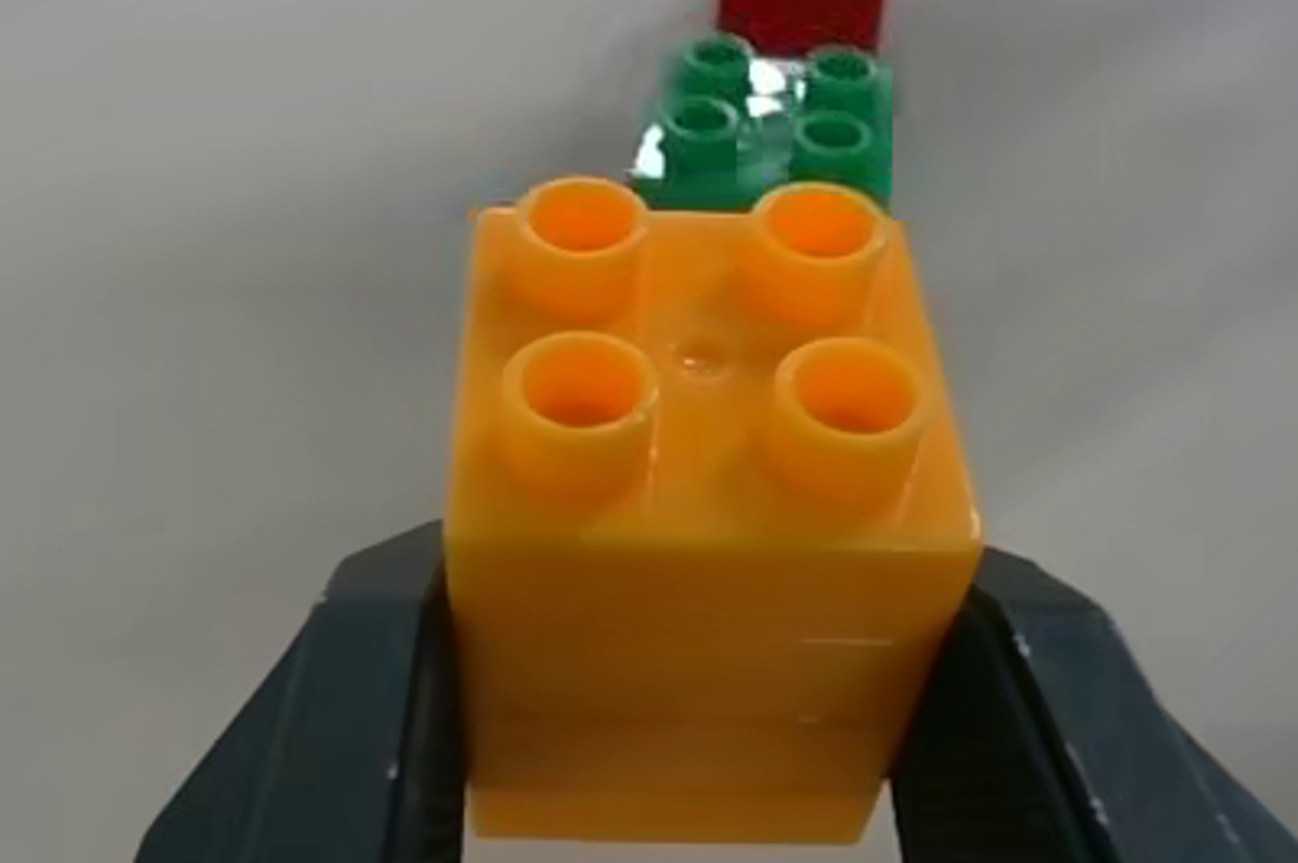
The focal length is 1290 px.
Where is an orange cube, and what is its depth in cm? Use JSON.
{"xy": [715, 536], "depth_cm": 7.5}
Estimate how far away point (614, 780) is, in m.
0.090
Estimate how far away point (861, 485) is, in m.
0.075
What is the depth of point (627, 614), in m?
0.079
